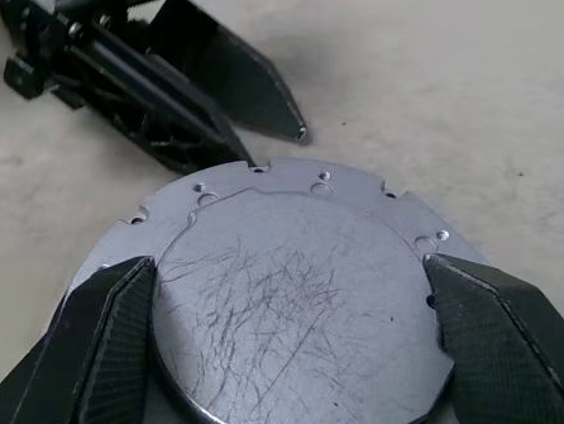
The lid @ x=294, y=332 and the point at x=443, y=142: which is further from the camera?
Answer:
point at x=443, y=142
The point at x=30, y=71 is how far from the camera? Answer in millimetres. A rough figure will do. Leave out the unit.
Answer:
142
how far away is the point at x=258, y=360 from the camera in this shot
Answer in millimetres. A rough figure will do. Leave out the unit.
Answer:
88
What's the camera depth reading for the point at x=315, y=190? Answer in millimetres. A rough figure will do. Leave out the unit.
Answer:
120
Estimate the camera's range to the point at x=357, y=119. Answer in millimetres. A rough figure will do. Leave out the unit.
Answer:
193
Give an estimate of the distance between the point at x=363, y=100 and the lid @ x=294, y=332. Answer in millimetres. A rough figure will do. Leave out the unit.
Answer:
128
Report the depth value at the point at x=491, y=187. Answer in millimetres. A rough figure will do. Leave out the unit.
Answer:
173
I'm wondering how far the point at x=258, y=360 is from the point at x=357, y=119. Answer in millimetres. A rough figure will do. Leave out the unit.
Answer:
126
